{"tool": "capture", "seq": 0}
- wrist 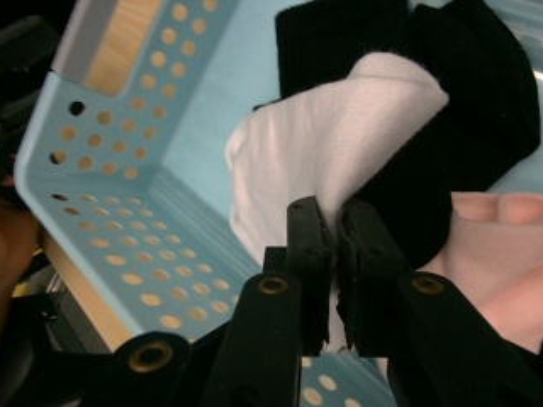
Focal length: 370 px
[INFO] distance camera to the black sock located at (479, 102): 13.8 cm
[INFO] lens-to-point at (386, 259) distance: 7.4 cm
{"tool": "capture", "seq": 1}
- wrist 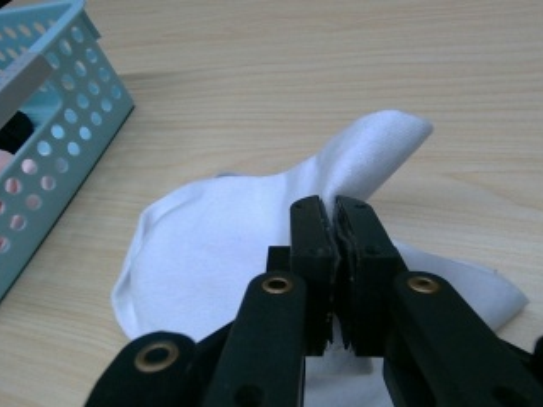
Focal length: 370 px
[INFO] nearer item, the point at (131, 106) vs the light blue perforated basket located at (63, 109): the light blue perforated basket located at (63, 109)
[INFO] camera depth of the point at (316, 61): 28.4 cm
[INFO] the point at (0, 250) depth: 21.7 cm
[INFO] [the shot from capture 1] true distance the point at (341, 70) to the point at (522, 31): 12.6 cm
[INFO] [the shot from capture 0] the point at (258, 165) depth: 18.5 cm
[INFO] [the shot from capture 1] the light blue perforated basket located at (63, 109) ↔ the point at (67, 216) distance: 7.0 cm
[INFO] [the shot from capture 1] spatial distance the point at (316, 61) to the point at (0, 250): 24.2 cm
